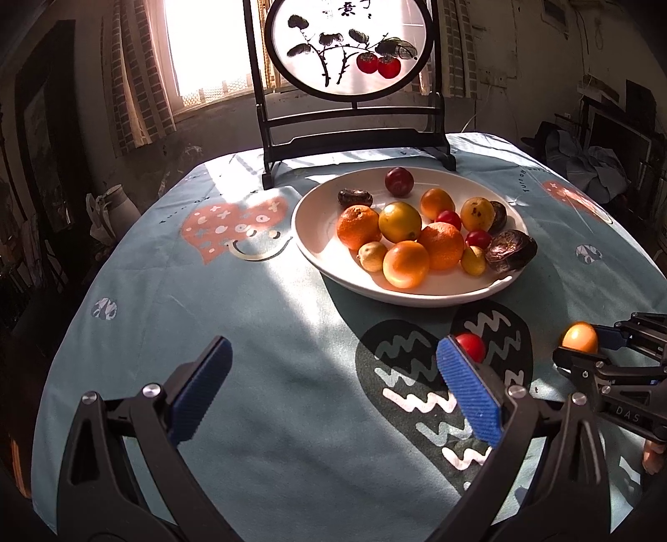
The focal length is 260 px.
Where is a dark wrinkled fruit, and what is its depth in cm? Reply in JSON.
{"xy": [510, 251], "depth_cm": 16.5}
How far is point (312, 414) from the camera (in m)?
0.15
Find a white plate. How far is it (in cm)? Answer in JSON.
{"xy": [318, 211], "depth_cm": 30.1}
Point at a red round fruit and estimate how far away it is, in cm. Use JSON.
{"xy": [399, 181], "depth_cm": 31.9}
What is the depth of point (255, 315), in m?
0.21
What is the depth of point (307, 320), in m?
0.20
